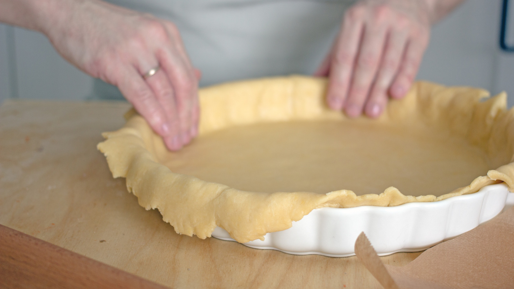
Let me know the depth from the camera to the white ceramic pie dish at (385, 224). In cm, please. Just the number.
33.1
